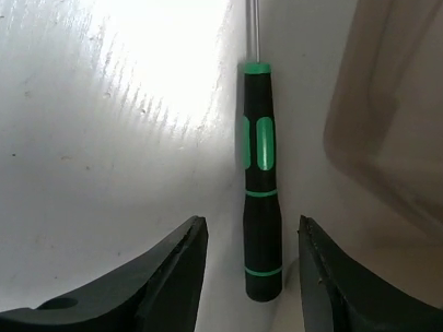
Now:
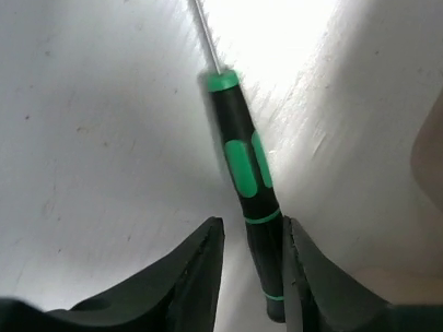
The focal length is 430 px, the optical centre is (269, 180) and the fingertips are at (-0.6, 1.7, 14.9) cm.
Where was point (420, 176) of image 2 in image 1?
[335, 159]
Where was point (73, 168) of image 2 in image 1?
[61, 195]
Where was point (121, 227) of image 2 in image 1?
[111, 245]
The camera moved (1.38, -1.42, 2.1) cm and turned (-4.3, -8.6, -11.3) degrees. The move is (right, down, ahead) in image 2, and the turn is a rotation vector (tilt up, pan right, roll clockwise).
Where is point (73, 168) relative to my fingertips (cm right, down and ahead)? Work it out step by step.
Same point in image 1: (61, 195)
Lens distortion: small
Corrected for the turn = (61, 195) rotated by (4.3, 8.6, 11.3) degrees = (139, 130)
Shift in x = 139 − 73 = 66 px
Pixels from centre = 139 − 269 = -130 px
Depth = (focal length × move right − pixels from centre × move ahead) / shift = (430 × 1.38 − (-130) × 2.1) / 66 = (593.4 − (-273)) / 66 = 866.4 / 66 = 13.1 cm
Right of the camera = (x − centre x) × depth / focal length = (73 − 269) × 13.1 / 430 = -6.0 cm
Down from the camera = (y − centre y) × depth / focal length = (168 − 180) × 13.1 / 430 = -0.4 cm
From the fingertips = (right, down, depth) − fingertips = (-6.0, -0.4, 13.1) − (-0.6, 1.7, 14.9) = (-5.4, -2.1, -1.8) cm
If I closed now, would that point be between the fingertips? no
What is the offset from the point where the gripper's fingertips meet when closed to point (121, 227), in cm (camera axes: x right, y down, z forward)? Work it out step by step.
Same point in image 1: (111, 245)
Lens distortion: small
Corrected for the turn = (111, 245) rotated by (4.3, 8.6, 11.3) degrees = (175, 186)
Shift in x = 175 − 121 = 54 px
Pixels from centre = 175 − 269 = -94 px
Depth = (focal length × move right − pixels from centre × move ahead) / shift = (430 × 1.38 − (-94) × 2.1) / 54 = (593.4 − (-197.4)) / 54 = 790.8 / 54 = 14.6 cm
Right of the camera = (x − centre x) × depth / focal length = (121 − 269) × 14.6 / 430 = -5.0 cm
Down from the camera = (y − centre y) × depth / focal length = (227 − 180) × 14.6 / 430 = 1.6 cm
From the fingertips = (right, down, depth) − fingertips = (-5.0, 1.6, 14.6) − (-0.6, 1.7, 14.9) = (-4.4, -0.1, -0.3) cm
If I closed now, would that point be between the fingertips? maybe
